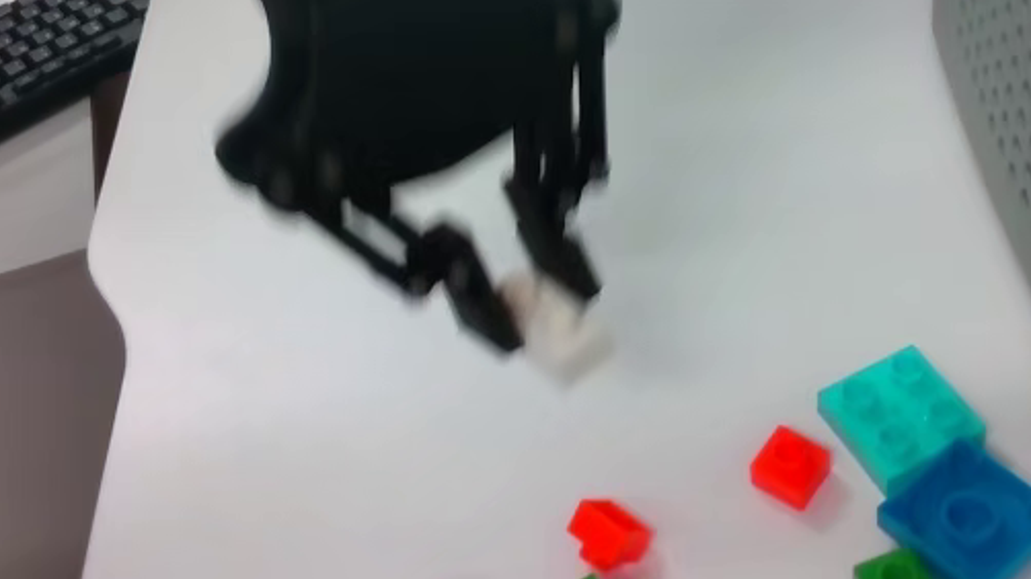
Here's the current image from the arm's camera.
Q: If you convert top-origin pixel y to y-up coordinates using y' = height - y, which has the larger y', the blue block at pixel (974, 522) or the teal block at pixel (898, 415)?
A: the teal block
Q: For a person standing where the camera is and facing the same way, which hand, left or right, is farther from the blue block at pixel (974, 522)?
A: left
